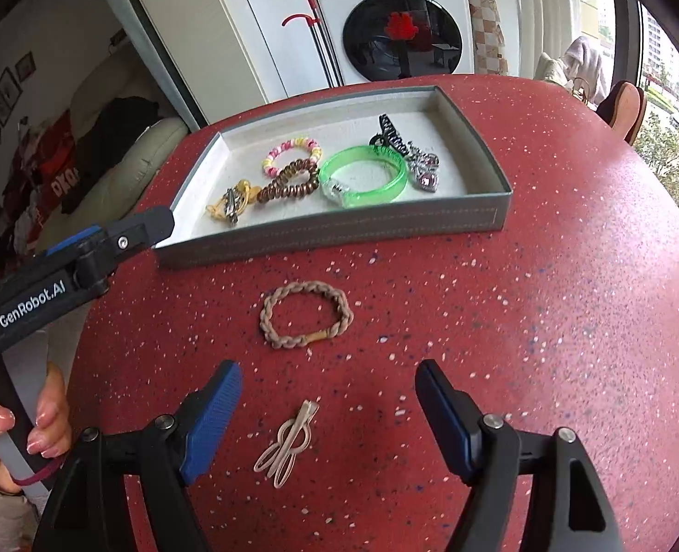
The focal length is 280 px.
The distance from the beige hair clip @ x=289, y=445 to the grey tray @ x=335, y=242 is 13.7 cm.
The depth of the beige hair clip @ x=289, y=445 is 13.6 cm.
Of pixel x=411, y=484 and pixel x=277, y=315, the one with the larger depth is pixel x=277, y=315.
